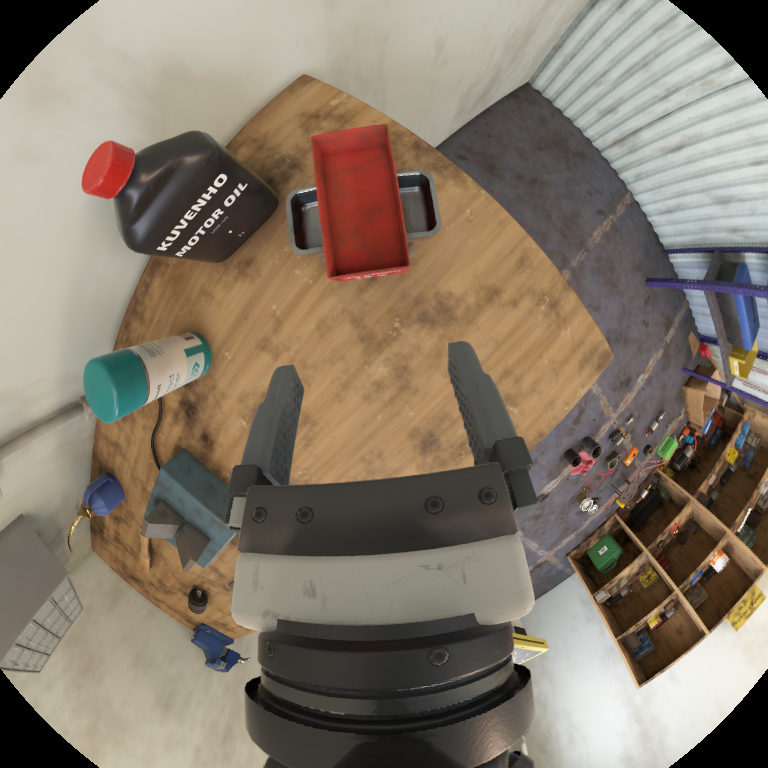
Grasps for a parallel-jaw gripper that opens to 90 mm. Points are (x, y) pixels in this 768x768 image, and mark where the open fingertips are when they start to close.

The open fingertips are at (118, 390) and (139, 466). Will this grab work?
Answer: No

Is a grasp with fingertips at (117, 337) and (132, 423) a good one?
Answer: Yes

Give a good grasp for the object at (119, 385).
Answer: [[109, 342], [134, 422]]

